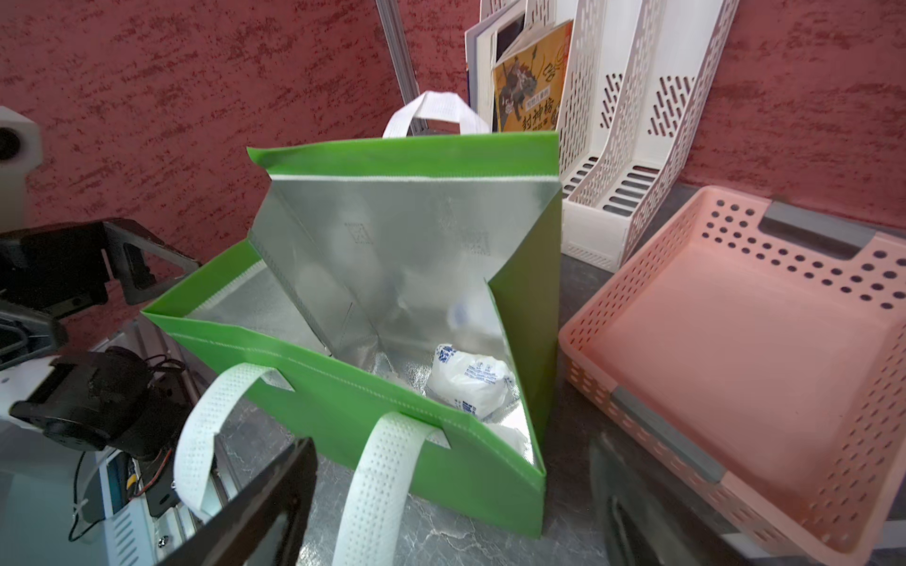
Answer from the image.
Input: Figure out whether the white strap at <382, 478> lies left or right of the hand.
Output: left
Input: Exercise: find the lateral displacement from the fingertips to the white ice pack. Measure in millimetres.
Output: right by 16 mm
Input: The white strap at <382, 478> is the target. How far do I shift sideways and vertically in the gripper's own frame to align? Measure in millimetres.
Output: left by 32 mm and down by 42 mm
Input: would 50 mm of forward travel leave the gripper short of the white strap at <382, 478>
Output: no
